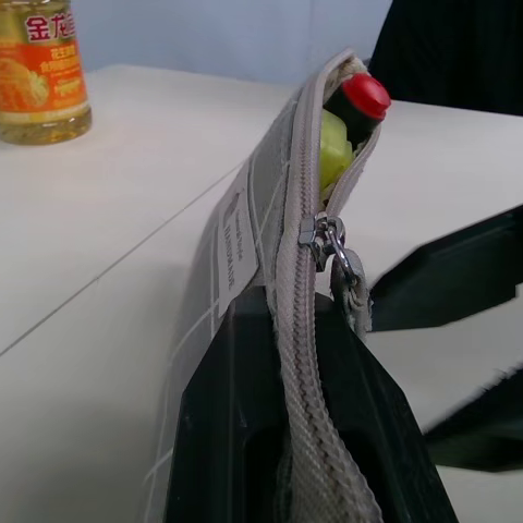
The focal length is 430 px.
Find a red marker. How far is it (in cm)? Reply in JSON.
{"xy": [363, 100], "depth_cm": 12.9}
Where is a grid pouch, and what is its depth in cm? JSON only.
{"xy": [254, 201], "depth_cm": 12.1}
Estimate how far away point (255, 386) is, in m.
0.062
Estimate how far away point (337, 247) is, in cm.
8.2
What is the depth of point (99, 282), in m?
0.261
